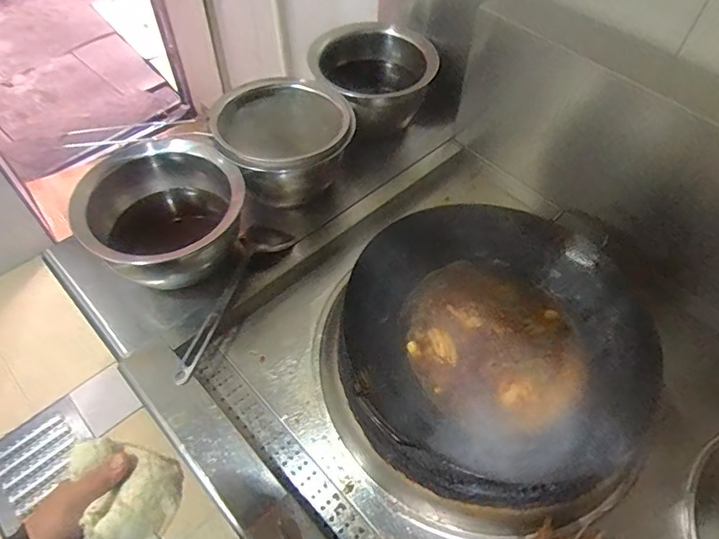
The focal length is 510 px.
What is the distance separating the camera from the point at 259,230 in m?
0.97

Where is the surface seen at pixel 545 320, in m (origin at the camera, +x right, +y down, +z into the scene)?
(0.292, 0.081, 0.807)

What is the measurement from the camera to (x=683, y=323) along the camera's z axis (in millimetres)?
989

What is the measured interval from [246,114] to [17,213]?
38.84 inches

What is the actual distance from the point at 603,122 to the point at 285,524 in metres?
0.95

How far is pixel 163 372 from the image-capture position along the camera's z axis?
0.78 meters

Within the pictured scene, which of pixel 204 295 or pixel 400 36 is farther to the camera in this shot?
pixel 400 36

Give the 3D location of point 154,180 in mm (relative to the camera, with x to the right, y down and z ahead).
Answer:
(-355, -154, 891)

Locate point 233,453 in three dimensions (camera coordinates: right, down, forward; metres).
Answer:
(-0.174, 0.255, 0.712)

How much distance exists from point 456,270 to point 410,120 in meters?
0.38

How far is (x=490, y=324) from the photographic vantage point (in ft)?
2.67

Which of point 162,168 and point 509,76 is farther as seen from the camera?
point 509,76

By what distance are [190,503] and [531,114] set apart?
1.21 meters

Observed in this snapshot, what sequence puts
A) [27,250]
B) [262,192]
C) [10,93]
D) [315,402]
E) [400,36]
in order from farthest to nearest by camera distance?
[10,93] → [27,250] → [400,36] → [262,192] → [315,402]

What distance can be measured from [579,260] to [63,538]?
0.73 m

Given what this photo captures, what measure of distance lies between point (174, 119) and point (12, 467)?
142.2 cm

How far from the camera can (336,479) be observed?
74.7 centimetres

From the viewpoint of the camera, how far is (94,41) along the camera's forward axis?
243.9 centimetres

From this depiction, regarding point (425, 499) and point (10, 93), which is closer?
point (425, 499)

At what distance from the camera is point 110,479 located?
47.5 centimetres

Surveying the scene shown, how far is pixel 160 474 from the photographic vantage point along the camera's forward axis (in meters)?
0.48

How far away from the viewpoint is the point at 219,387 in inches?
32.14

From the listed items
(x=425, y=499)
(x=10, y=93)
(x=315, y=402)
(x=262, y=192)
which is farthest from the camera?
(x=10, y=93)
